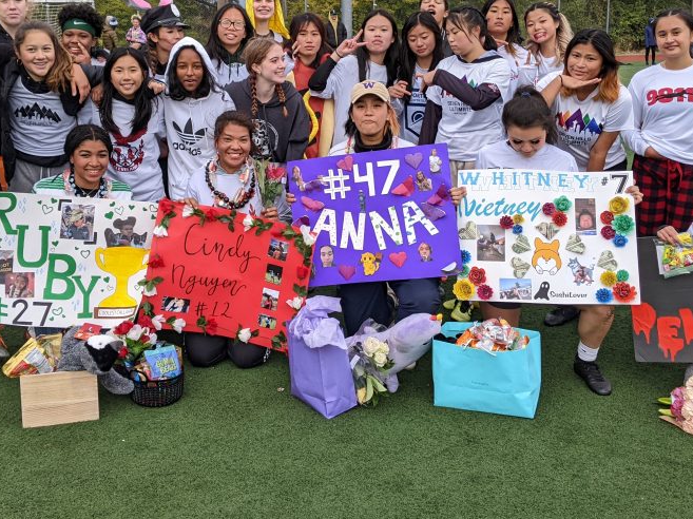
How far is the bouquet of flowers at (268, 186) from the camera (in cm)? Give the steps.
Edge pixels: (264, 160), (267, 208)
Actual size: about 28.5 cm
Size in pixels = sqrt((267 - 264)^2 + (208 - 160)^2) = 48 px
Focal length: about 720 px
Distance from the camera = focal length * actual size / size in pixels = 720 * 28.5 / 48 = 427.5 cm
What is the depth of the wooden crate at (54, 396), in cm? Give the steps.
Edge pixels: (20, 399), (99, 399)
Actual size: about 36.9 cm
Size in pixels = 99 - 20 = 79 px
Distance from the camera = focal length * actual size / size in pixels = 720 * 36.9 / 79 = 336.3 cm
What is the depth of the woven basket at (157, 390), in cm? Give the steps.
Edge pixels: (130, 395), (184, 389)
Actual size: about 26.7 cm
Size in pixels = sqrt((184 - 130)^2 + (395 - 389)^2) = 54 px
Distance from the camera = focal length * actual size / size in pixels = 720 * 26.7 / 54 = 356.0 cm
